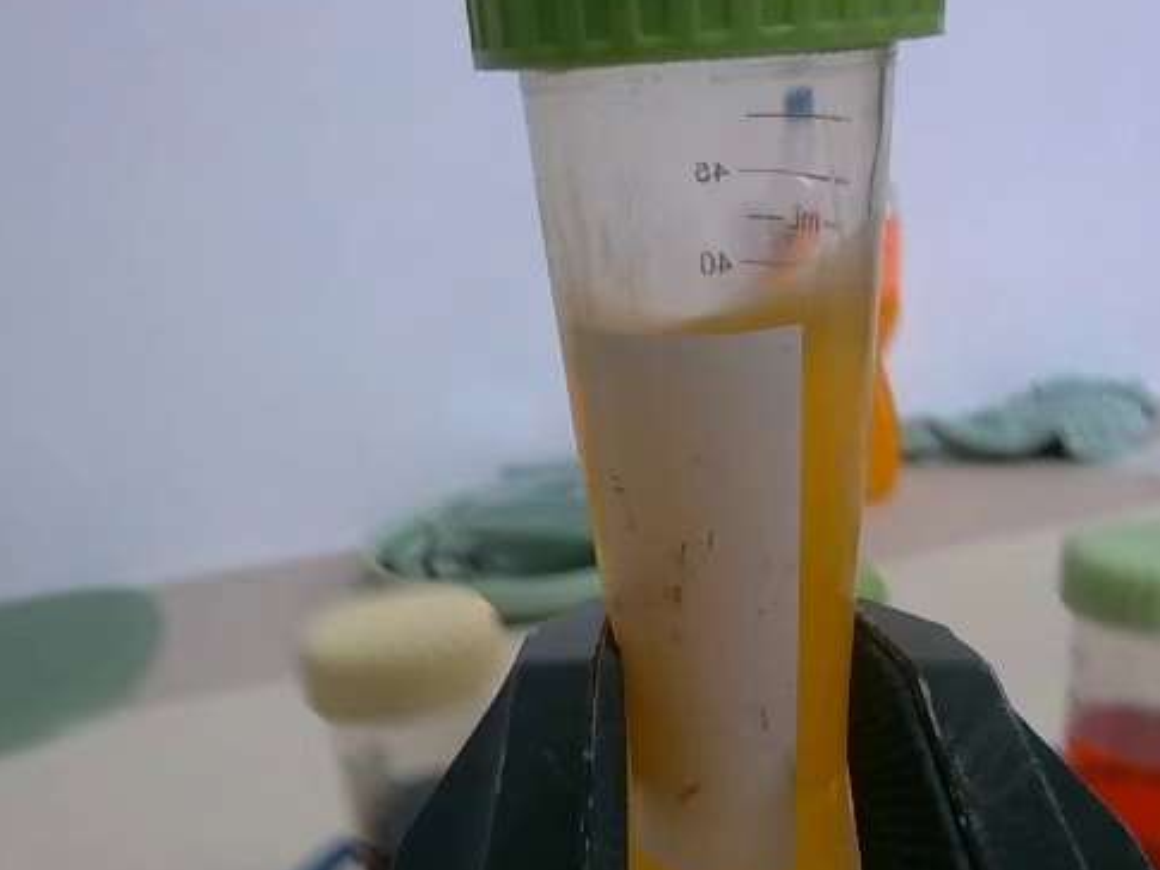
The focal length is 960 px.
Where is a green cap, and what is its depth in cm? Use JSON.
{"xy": [534, 20], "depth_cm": 6.3}
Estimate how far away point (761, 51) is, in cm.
6.2
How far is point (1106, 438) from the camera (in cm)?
65.6
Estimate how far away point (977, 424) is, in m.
0.680
